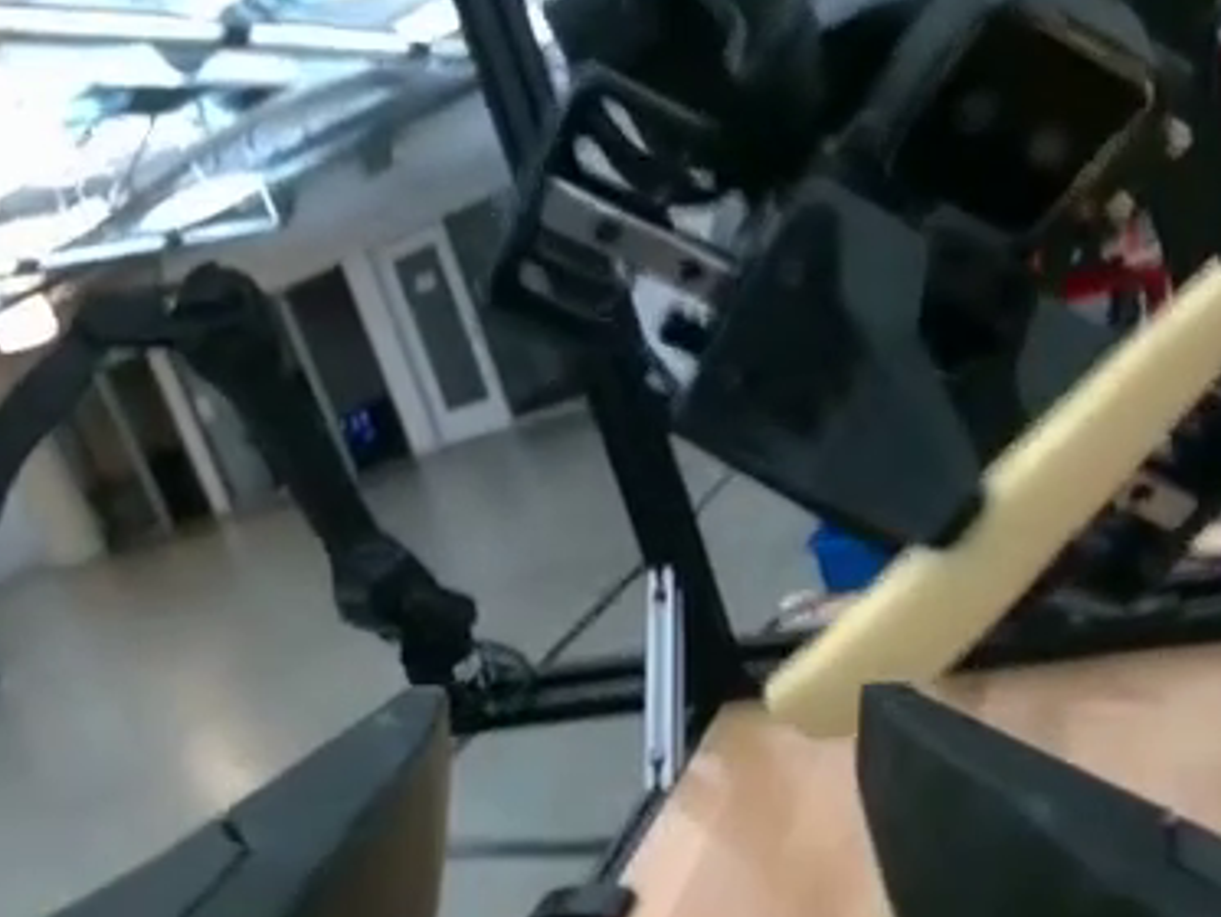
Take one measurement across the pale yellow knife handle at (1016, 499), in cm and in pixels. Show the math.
Actual size ≈ 1.6 cm
Endpoints: (989, 471), (1062, 546)
Size in the image = √((1062 − 989)² + (546 − 471)²) = 105 px
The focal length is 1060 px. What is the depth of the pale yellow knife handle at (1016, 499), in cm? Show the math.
Distance = focal length × actual size / size in the image = 1060 × 1.6 / 105 = 16.2 cm
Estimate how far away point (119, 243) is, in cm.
507.4
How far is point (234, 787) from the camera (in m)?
3.184
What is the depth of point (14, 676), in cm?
528.8
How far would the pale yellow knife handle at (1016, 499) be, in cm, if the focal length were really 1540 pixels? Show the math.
Distance = focal length × actual size / size in the image = 1540 × 1.6 / 105 = 23.5 cm
